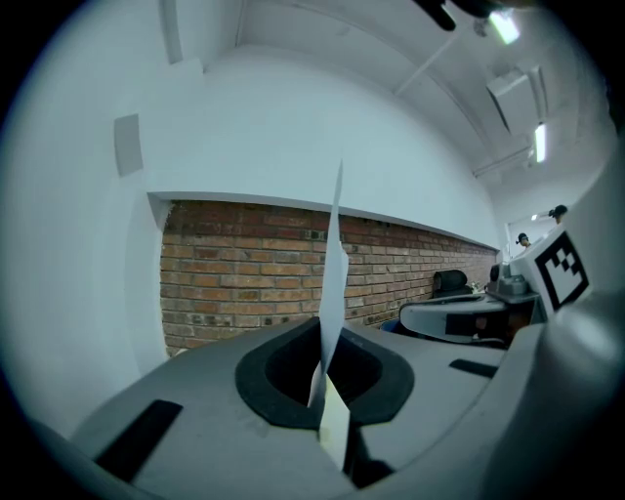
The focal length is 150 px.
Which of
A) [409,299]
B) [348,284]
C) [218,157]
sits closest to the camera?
[218,157]

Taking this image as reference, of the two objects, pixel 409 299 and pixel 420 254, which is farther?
pixel 420 254

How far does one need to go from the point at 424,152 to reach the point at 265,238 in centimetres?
152.6

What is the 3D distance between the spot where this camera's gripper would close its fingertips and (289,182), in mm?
569

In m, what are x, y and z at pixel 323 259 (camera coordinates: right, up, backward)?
(0.046, -0.053, -0.734)

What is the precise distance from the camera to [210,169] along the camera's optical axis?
46.2cm

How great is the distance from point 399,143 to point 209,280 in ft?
4.88

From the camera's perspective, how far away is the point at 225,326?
0.55m

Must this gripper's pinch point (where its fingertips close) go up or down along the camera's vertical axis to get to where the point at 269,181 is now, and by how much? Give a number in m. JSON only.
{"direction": "up", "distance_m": 0.320}

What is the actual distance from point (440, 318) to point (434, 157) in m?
1.76

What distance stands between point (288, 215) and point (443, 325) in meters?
0.69

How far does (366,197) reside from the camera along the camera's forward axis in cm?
68.7

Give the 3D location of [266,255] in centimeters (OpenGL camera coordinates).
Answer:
(-22.0, -3.0, -64.8)

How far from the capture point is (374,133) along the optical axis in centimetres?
79.4

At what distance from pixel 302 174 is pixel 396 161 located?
0.70m

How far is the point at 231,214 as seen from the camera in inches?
24.32

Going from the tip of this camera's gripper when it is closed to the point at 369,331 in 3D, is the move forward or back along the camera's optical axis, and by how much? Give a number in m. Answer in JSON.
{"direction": "back", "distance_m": 0.033}

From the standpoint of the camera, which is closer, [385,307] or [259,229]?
[259,229]

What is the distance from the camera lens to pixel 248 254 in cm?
62.4

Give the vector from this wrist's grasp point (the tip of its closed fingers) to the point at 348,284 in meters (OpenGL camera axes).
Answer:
(0.170, -0.137, -0.649)

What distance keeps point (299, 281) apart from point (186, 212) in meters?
0.63

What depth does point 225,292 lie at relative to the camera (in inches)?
22.42

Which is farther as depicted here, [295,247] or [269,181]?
[295,247]

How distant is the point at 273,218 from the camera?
679mm

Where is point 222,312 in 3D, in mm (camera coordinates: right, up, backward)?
(-403, -276, -553)

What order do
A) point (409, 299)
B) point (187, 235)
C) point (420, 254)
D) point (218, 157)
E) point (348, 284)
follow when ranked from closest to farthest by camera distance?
point (218, 157)
point (187, 235)
point (348, 284)
point (409, 299)
point (420, 254)

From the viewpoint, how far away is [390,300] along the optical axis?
84.1 centimetres
